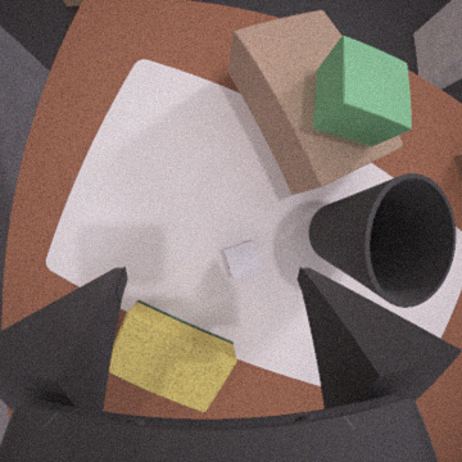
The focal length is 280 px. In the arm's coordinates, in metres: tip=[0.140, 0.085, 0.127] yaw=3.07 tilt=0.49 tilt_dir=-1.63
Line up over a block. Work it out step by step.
Block: pixel (243, 259)
Spot straight below the gripper: (208, 244)
Offset right in the image ≈ 0.028 m
Offset up in the image ≈ -0.011 m
Image right, in the arm's axes = (cos(yaw), sin(yaw)) = (cos(3.07), sin(3.07)) = (-0.997, 0.072)
Image up, in the arm's axes = (-sin(yaw), cos(yaw)) = (-0.072, -0.997)
Move = offset right × image right + offset up × image up = 0.028 × (-0.997, 0.072) + (-0.011) × (-0.072, -0.997) = (-0.027, 0.013) m
Goal = tip + move = (0.140, 0.085) + (-0.027, 0.013) = (0.113, 0.098) m
Distance to move = √((-0.027)² + 0.013²) = 0.030 m
Lined up before the move (within 0.02 m)? 0.030 ≥ 0.02, so no
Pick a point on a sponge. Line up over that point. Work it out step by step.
Sponge: pixel (171, 357)
Spot straight below the gripper: (208, 244)
Offset right in the image ≈ -0.030 m
Offset up in the image ≈ -0.088 m
Image right, in the arm's axes = (cos(yaw), sin(yaw)) = (cos(3.07), sin(3.07)) = (-0.997, 0.072)
Image up, in the arm's axes = (-sin(yaw), cos(yaw)) = (-0.072, -0.997)
Move = offset right × image right + offset up × image up = -0.030 × (-0.997, 0.072) + (-0.088) × (-0.072, -0.997) = (0.036, 0.086) m
Goal = tip + move = (0.140, 0.085) + (0.036, 0.086) = (0.176, 0.171) m
Distance to move = √(0.036² + 0.086²) = 0.093 m
Lined up before the move (within 0.02 m)? 0.093 ≥ 0.02, so no
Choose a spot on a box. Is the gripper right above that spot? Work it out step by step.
Box: pixel (289, 95)
Spot straight below the gripper: (208, 244)
Offset right in the image ≈ 0.054 m
Offset up in the image ≈ 0.107 m
Image right, in the arm's axes = (cos(yaw), sin(yaw)) = (cos(3.07), sin(3.07)) = (-0.997, 0.072)
Image up, in the arm's axes = (-sin(yaw), cos(yaw)) = (-0.072, -0.997)
Move = offset right × image right + offset up × image up = 0.054 × (-0.997, 0.072) + 0.107 × (-0.072, -0.997) = (-0.062, -0.103) m
Goal = tip + move = (0.140, 0.085) + (-0.062, -0.103) = (0.078, -0.018) m
Distance to move = √((-0.062)² + (-0.103)²) = 0.120 m
Lined up (within 0.02 m)? 0.120 ≥ 0.02, so no
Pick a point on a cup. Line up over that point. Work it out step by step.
Cup: pixel (395, 239)
Spot straight below the gripper: (208, 244)
Offset right in the image ≈ 0.146 m
Offset up in the image ≈ 0.007 m
Image right, in the arm's axes = (cos(yaw), sin(yaw)) = (cos(3.07), sin(3.07)) = (-0.997, 0.072)
Image up, in the arm's axes = (-sin(yaw), cos(yaw)) = (-0.072, -0.997)
Move = offset right × image right + offset up × image up = 0.146 × (-0.997, 0.072) + 0.007 × (-0.072, -0.997) = (-0.146, 0.004) m
Goal = tip + move = (0.140, 0.085) + (-0.146, 0.004) = (-0.006, 0.089) m
Distance to move = √((-0.146)² + 0.004²) = 0.146 m
Lined up before the move (within 0.02 m)? 0.146 ≥ 0.02, so no
